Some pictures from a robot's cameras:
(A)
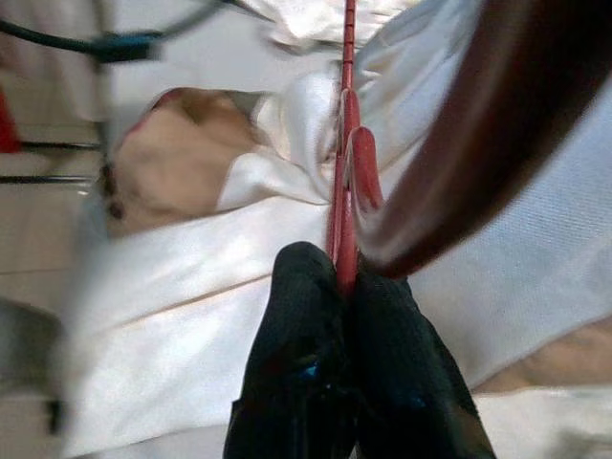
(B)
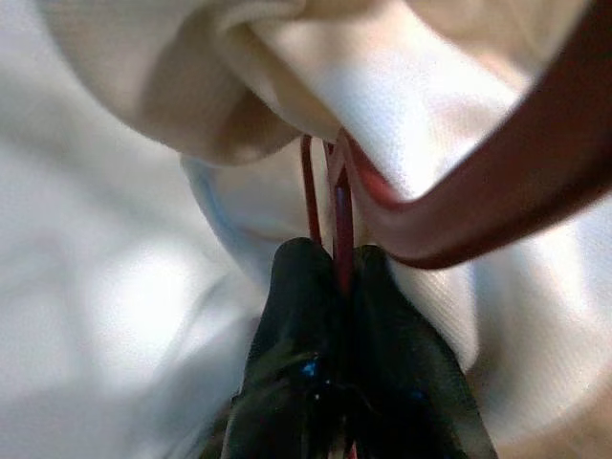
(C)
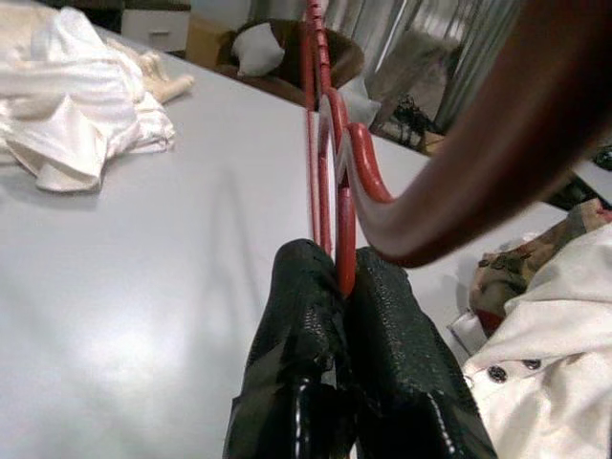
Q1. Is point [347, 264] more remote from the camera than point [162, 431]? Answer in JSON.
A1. {"answer": false}

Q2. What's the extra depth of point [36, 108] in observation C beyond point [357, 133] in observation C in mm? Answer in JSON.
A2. {"answer_mm": 258}

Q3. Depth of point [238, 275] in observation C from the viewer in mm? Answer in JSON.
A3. {"answer_mm": 311}

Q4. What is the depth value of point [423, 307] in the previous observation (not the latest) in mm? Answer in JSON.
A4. {"answer_mm": 65}

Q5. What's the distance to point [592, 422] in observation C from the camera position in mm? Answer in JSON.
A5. {"answer_mm": 215}

